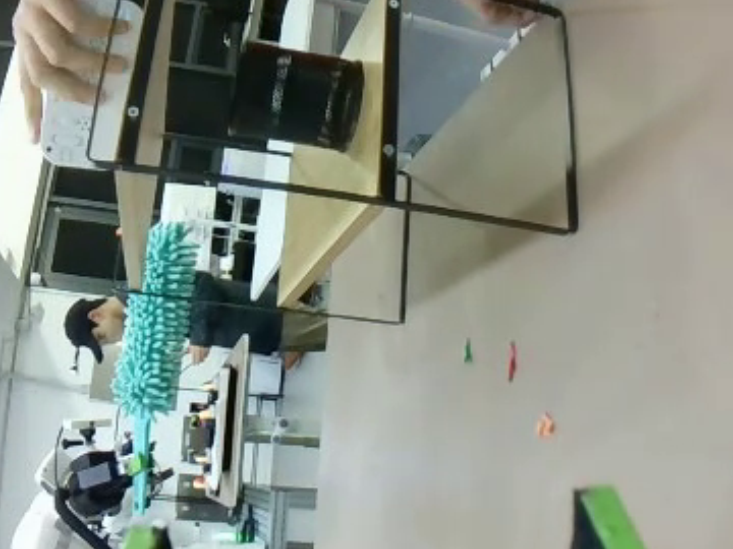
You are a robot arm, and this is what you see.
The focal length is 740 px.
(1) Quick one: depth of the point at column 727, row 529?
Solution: 0.346 meters
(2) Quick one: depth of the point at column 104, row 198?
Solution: 5.510 meters
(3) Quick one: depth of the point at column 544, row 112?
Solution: 0.621 meters
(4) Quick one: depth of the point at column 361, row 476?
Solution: 0.999 meters
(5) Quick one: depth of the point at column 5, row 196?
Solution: 5.120 meters
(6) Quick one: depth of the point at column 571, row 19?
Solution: 0.585 meters
